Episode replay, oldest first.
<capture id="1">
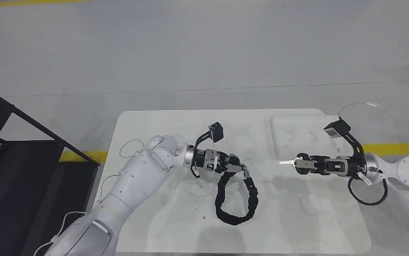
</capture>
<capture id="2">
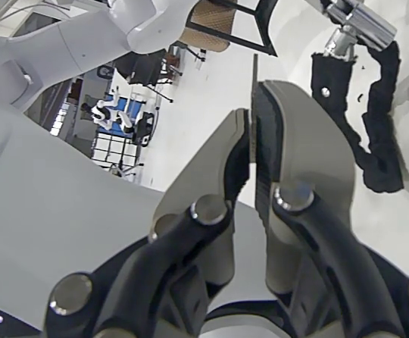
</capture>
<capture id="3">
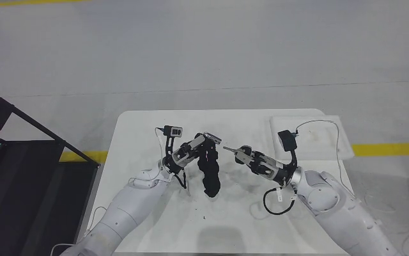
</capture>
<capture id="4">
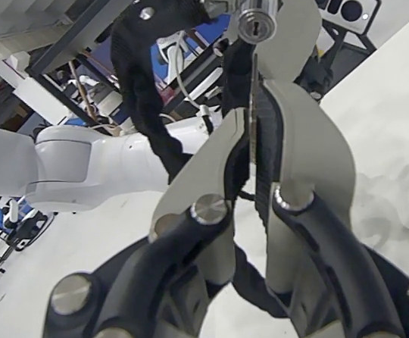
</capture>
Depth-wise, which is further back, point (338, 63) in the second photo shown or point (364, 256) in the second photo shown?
Point (338, 63) in the second photo shown
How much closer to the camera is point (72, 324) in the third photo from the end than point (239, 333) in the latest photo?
37.7 cm
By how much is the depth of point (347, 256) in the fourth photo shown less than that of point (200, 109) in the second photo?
388.6 cm
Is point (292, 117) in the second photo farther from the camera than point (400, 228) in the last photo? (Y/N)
N
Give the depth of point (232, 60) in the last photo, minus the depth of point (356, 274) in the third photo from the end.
13.2 cm
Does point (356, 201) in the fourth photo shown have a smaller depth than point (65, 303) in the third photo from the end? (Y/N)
N
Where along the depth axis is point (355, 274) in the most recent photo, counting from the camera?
About 7.1 cm
